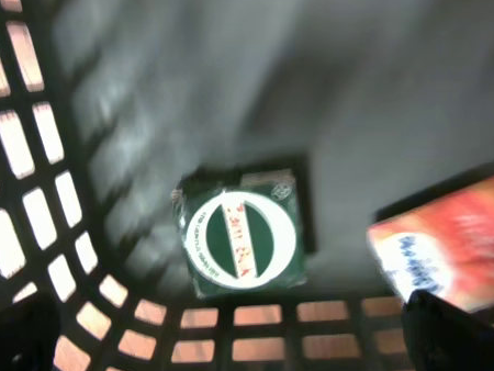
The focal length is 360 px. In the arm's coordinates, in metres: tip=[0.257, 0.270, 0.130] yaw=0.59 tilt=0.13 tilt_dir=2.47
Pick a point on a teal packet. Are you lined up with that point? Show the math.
Teal packet: at (238, 217)
Spot straight below the gripper: (233, 197)
Error right in the image ≈ 0.002 m
Error up in the image ≈ -0.011 m
Image right, in the arm's axes = (cos(yaw), sin(yaw)) = (cos(0.59), sin(0.59)) = (0.831, 0.556)
Image up, in the arm's axes = (-sin(yaw), cos(yaw)) = (-0.556, 0.831)
Move = error right × image right + error up × image up = 0.002 × (0.831, 0.556) + (-0.011) × (-0.556, 0.831) = (0.008, -0.008) m
Target = tip + move = (0.257, 0.270) + (0.008, -0.008) = (0.265, 0.262) m
Distance to move = √(0.008² + (-0.008)²) = 0.011 m
Lined up (within 0.02 m)? 0.011 < 0.02, so yes
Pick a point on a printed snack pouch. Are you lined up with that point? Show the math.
Printed snack pouch: at (478, 248)
Spot straight below the gripper: (233, 197)
Error right in the image ≈ 0.111 m
Error up in the image ≈ -0.015 m
Image right, in the arm's axes = (cos(yaw), sin(yaw)) = (cos(0.59), sin(0.59)) = (0.831, 0.556)
Image up, in the arm's axes = (-sin(yaw), cos(yaw)) = (-0.556, 0.831)
Move = error right × image right + error up × image up = 0.111 × (0.831, 0.556) + (-0.015) × (-0.556, 0.831) = (0.101, 0.049) m
Target = tip + move = (0.257, 0.270) + (0.101, 0.049) = (0.358, 0.319) m
Distance to move = √(0.101² + 0.049²) = 0.112 m
Lined up (within 0.02 m)? 0.112 ≥ 0.02, so no
